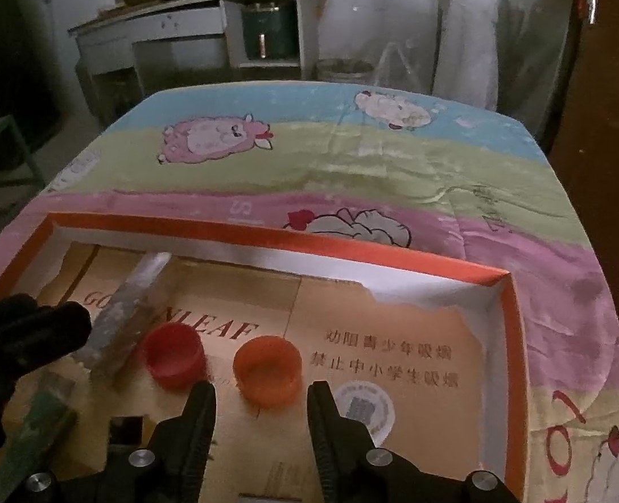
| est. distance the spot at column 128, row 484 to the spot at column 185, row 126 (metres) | 0.37 |
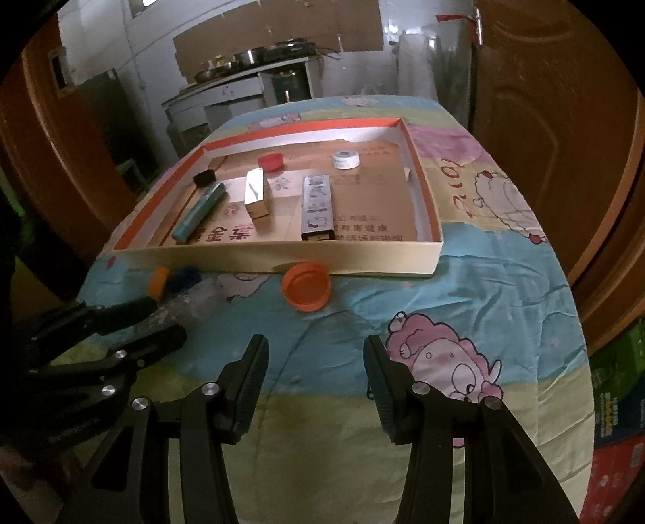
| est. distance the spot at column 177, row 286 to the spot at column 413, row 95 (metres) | 1.45 |
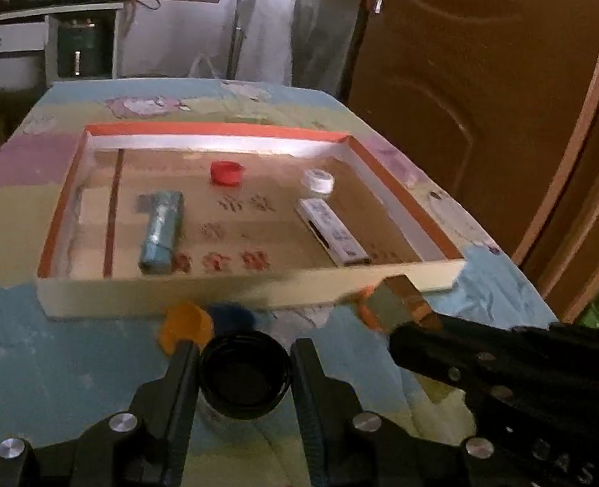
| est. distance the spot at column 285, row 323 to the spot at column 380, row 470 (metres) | 0.17 |
